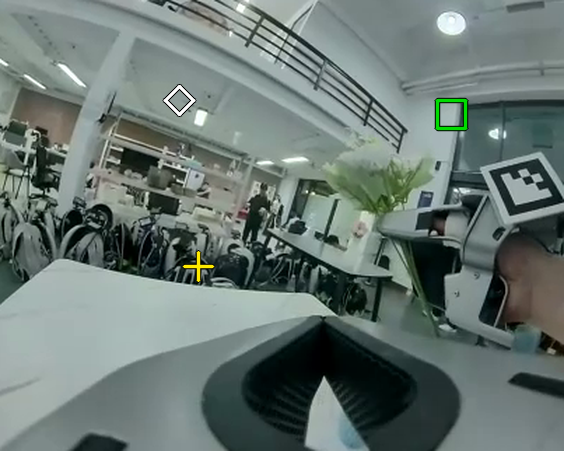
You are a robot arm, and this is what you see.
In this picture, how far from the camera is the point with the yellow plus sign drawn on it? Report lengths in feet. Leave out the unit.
5.2

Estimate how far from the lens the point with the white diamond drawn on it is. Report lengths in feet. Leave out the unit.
12.3

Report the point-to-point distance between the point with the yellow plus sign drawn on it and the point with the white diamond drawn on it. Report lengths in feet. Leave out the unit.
12.6

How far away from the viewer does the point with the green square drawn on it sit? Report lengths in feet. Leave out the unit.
10.4

